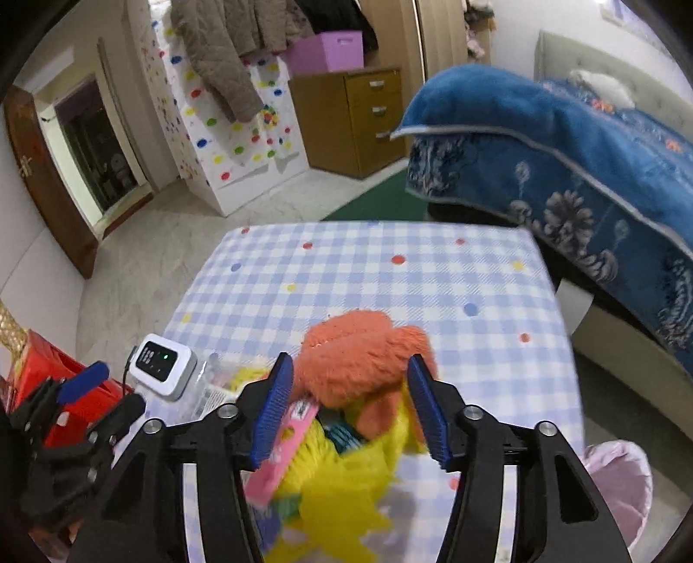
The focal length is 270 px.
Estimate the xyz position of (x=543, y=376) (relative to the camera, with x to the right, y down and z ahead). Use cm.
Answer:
(16.7, 7.0, 17.8)

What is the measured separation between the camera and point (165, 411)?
20.3cm

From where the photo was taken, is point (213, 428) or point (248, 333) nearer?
point (213, 428)

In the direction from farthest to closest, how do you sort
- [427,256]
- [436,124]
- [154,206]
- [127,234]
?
[154,206] > [127,234] > [436,124] > [427,256]

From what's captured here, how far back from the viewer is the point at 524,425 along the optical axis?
15.7 centimetres

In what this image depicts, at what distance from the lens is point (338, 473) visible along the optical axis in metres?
0.11

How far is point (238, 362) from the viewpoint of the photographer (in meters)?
0.23

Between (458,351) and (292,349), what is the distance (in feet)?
0.48

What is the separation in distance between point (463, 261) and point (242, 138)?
133.6 centimetres

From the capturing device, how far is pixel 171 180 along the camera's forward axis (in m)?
2.25

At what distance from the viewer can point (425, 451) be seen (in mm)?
162

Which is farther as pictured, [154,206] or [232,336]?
[154,206]

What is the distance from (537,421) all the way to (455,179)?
1.360 ft

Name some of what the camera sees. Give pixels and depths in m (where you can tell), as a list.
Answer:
- pink-lined bin (620, 485)
- yellow stuff (347, 490): 0.102 m

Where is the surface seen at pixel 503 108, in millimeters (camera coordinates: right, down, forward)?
(210, -255, 253)

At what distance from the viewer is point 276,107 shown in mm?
1162

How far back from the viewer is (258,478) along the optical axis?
0.357 ft

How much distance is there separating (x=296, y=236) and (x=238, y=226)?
3.441 ft
